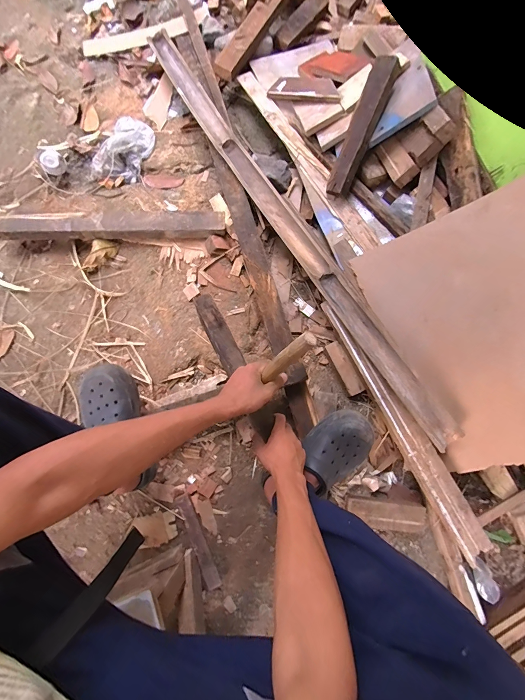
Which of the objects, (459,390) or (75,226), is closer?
(459,390)

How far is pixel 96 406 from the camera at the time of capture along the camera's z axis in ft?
2.035

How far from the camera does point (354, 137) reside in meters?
0.777

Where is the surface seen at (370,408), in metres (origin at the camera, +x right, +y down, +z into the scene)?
(0.280, 0.150, 0.784)

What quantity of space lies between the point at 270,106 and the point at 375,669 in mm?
1256

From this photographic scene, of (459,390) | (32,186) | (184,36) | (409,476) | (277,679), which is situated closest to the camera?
(277,679)

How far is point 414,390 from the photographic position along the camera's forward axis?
694mm

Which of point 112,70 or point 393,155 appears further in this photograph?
point 112,70

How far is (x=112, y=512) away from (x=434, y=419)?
78.6 cm

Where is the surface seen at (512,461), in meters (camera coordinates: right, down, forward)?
(0.515, 0.231, 0.626)

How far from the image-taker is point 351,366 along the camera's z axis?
2.510ft

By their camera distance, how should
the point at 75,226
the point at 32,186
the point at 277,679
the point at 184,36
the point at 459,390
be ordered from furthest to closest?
the point at 184,36, the point at 32,186, the point at 75,226, the point at 459,390, the point at 277,679

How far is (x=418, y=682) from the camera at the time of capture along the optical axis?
26.8cm

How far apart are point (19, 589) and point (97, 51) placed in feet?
5.338

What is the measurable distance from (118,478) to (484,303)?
76.4cm

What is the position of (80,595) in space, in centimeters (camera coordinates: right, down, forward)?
(-19.8, 26.6, 33.0)

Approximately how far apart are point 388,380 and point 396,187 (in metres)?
0.528

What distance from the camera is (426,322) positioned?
726 millimetres

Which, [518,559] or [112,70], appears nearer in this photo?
[518,559]

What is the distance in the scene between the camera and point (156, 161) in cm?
99.4

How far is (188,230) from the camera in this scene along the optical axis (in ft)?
2.868

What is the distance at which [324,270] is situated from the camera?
78.4 cm

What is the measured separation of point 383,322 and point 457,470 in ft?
1.227
